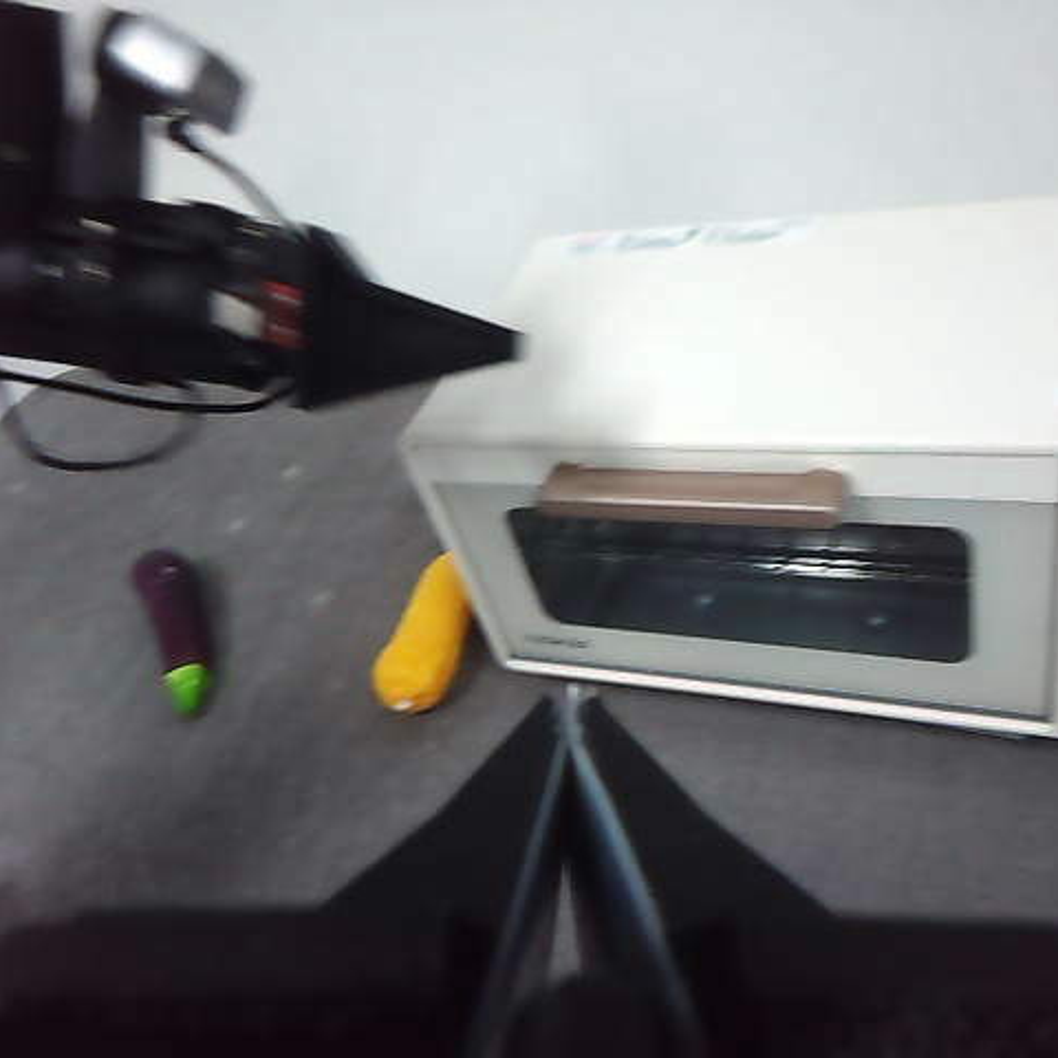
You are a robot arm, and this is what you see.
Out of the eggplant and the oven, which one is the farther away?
the eggplant
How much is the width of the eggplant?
1.4 in
